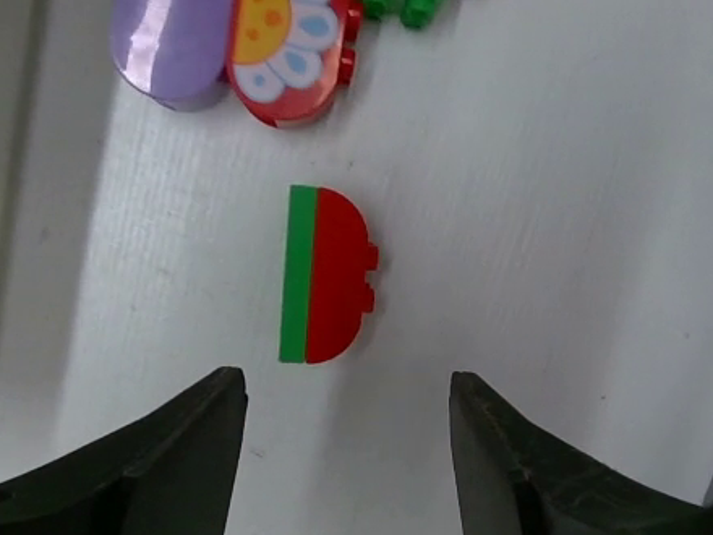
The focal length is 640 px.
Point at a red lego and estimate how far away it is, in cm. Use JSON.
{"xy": [298, 15], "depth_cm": 21.2}
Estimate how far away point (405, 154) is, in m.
0.253
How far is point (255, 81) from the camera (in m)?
0.214
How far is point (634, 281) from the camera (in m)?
0.271
